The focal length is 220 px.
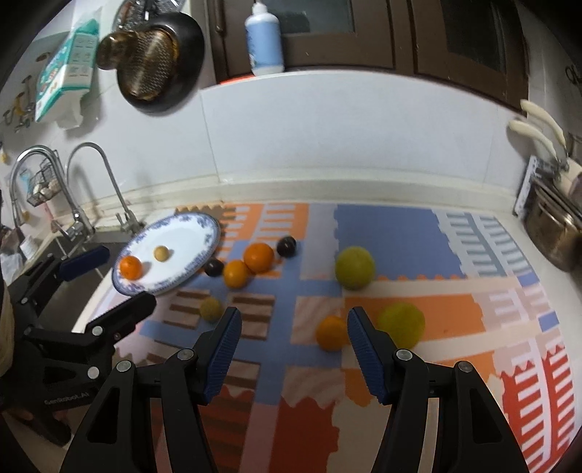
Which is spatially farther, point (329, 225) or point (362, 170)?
point (362, 170)

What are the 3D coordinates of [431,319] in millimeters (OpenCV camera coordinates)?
(156, 78, 213)

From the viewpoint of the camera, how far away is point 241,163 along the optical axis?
414 mm

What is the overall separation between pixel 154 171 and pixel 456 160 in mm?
668

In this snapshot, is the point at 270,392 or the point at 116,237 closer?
the point at 270,392

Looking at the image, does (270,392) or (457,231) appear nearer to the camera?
(270,392)

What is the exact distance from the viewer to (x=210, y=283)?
11.24 inches

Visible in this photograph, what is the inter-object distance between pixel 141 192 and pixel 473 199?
2.613 ft

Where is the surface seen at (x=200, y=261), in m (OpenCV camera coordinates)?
(-0.133, 0.016, 0.299)

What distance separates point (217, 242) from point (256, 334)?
0.166 metres

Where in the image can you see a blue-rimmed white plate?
(203, 225)

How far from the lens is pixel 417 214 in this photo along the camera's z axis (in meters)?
0.363

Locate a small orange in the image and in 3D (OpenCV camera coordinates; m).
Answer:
[330,332], at (0.033, 0.075, 0.194)

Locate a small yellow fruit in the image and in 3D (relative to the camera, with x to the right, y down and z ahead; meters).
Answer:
[211, 309], at (-0.092, 0.065, 0.229)

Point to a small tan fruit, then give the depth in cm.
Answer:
(160,253), 31.5 cm

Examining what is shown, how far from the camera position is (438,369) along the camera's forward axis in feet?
0.215

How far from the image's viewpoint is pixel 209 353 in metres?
0.075

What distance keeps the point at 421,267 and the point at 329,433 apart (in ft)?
0.776

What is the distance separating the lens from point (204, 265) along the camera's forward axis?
28.8 cm

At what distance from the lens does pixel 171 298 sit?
26.8 cm

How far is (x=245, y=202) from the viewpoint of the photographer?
448mm
